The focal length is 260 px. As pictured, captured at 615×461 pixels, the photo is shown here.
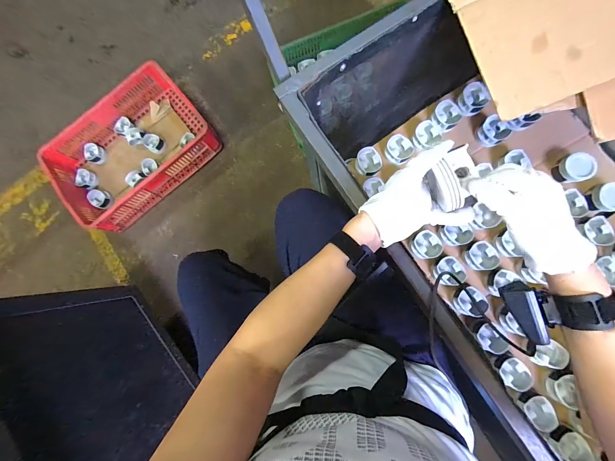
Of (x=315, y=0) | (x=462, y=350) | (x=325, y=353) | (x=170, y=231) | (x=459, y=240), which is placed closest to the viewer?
(x=462, y=350)

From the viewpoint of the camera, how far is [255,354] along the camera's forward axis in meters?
0.282

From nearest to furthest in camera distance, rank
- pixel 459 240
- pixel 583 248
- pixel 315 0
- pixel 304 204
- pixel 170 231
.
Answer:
pixel 583 248 → pixel 304 204 → pixel 459 240 → pixel 170 231 → pixel 315 0

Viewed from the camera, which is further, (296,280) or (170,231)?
(170,231)

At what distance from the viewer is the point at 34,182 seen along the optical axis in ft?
3.828

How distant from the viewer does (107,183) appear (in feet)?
3.786

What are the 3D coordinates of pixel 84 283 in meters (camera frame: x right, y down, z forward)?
(-0.969, 0.231, 1.143)

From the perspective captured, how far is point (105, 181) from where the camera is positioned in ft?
3.760

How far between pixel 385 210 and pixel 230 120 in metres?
1.126

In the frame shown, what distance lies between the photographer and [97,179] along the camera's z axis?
1.151 m

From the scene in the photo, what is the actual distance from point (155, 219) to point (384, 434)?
1.160 metres

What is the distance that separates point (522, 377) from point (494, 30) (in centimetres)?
74.5

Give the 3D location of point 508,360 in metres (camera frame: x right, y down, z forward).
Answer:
(0.508, 0.329, 0.664)

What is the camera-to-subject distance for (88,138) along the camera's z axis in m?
1.117

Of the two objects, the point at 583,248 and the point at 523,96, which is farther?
the point at 523,96

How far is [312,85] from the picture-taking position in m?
0.420

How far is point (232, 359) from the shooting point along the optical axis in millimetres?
281

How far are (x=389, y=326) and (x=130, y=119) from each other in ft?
4.363

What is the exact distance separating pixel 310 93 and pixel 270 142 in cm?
71.7

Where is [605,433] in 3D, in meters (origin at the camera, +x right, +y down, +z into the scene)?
(0.302, 0.206, 0.266)

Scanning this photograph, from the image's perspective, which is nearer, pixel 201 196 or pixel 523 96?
pixel 523 96

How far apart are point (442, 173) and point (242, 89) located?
3.933ft

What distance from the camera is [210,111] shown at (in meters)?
1.182
